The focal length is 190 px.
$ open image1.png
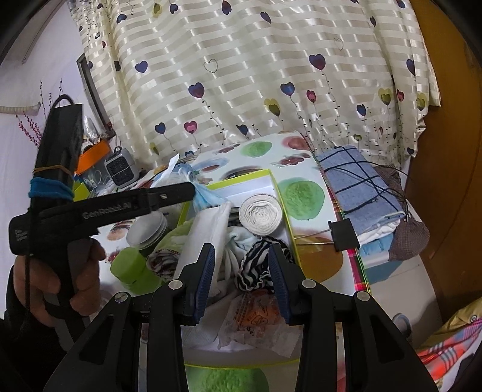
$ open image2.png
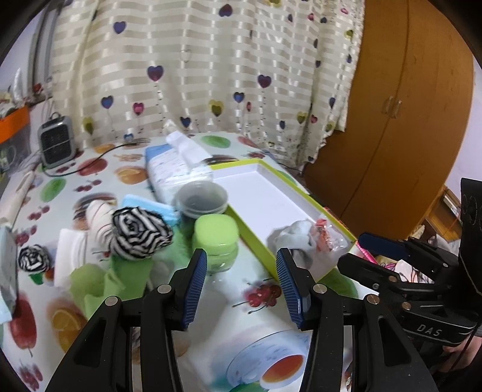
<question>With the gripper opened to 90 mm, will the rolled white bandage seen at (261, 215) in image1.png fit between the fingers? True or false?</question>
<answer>True</answer>
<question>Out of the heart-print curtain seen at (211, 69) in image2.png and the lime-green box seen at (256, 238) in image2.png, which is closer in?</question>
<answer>The lime-green box</answer>
